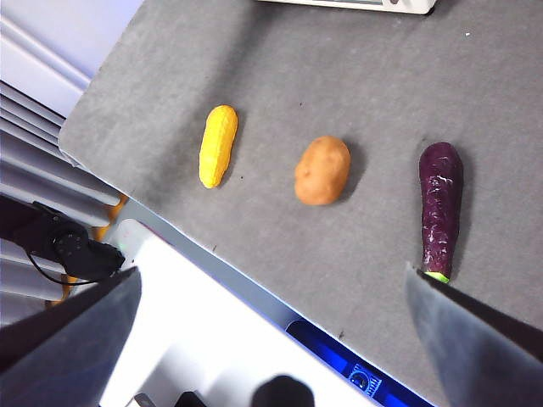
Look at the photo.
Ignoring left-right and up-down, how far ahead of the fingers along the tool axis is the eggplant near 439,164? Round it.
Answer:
The axial distance from the jaws to the eggplant near 439,164 is 0.27 m.
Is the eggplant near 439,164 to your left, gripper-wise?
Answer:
No.
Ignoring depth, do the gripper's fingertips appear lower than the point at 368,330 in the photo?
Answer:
No.
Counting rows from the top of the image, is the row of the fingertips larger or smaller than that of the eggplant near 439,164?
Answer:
The row number is larger for the fingertips.
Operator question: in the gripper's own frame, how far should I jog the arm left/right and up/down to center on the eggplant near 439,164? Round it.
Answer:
To center the eggplant near 439,164 on the tool axis, the gripper moves 0.17 m right and 0.04 m down.
